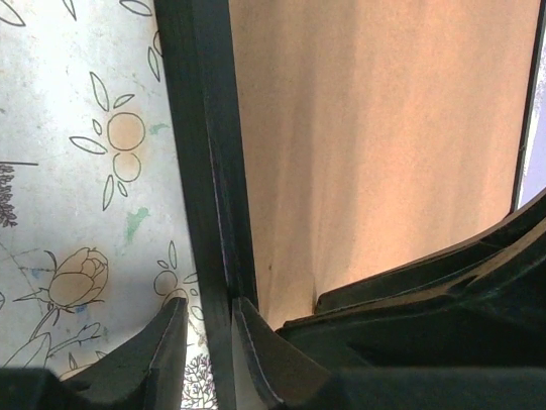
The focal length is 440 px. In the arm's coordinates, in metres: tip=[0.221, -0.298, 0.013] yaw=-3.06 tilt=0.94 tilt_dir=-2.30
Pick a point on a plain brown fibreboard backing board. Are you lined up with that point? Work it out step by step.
Plain brown fibreboard backing board: pixel (384, 83)
Where the gripper would land if lowered vertically: (198, 297)
Offset right in the picture ~ 0.123 m
Offset up in the picture ~ 0.079 m
Picture right, in the arm's axes = (cos(yaw), sin(yaw)) = (cos(-3.06), sin(-3.06)) = (-0.997, -0.082)
Picture up, in the arm's axes = (-sin(yaw), cos(yaw)) = (0.082, -0.997)
Move = offset right * picture right + offset up * picture up = 0.123 * (-0.997, -0.082) + 0.079 * (0.082, -0.997) = (-0.116, -0.089) m
New position = tip + move = (0.221, -0.298) + (-0.116, -0.089) = (0.105, -0.387) m
Distance to move = sqrt((-0.116)**2 + (-0.089)**2) = 0.146 m
Lined up (within 0.02 m)? 0.146 >= 0.02, so no
